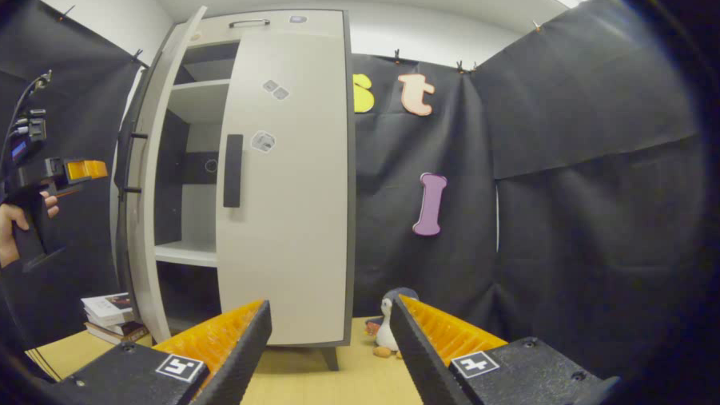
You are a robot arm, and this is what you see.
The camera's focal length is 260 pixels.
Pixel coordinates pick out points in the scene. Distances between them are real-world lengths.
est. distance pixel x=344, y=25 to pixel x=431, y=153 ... 73.1 centimeters
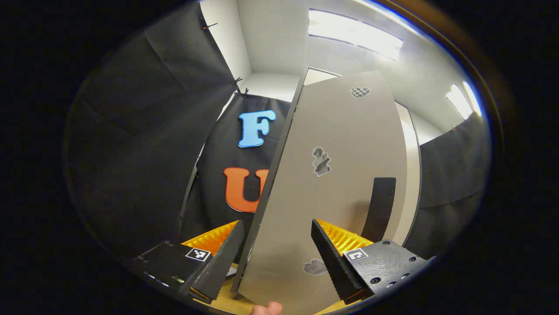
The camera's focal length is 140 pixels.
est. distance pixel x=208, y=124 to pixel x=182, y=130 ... 20.9 centimeters
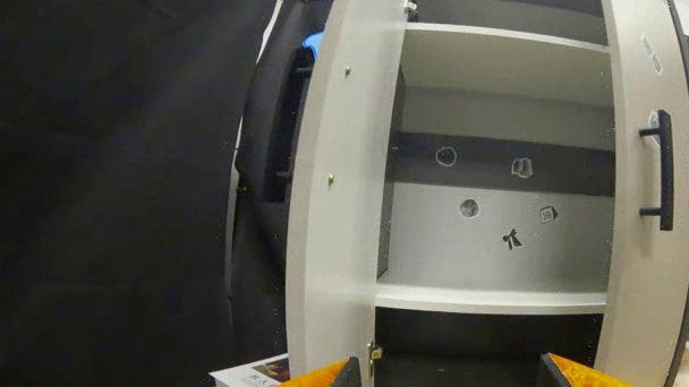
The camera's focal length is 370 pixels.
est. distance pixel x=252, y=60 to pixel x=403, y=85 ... 60.1 centimeters
